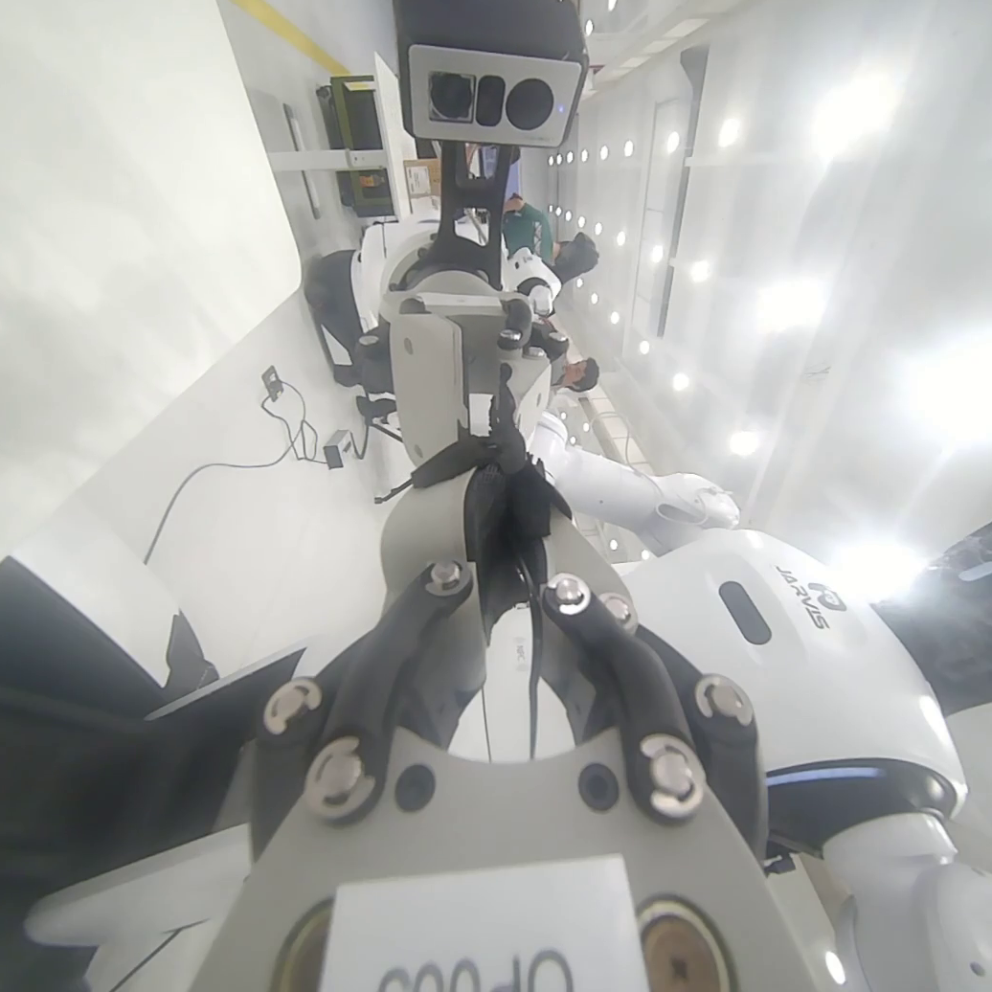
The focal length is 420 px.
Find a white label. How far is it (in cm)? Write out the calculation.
Location: (490, 922)
Opposite edges: (329, 923), (636, 923)
Apparent span = 636 - 329 = 307 px
True span ≈ 3.3 cm
Distance = focal length × true span / apparent span = 420 × 3.3 / 307 = 4.5 cm
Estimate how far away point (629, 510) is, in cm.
61.9
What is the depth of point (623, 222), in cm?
604.6
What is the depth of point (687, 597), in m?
0.448
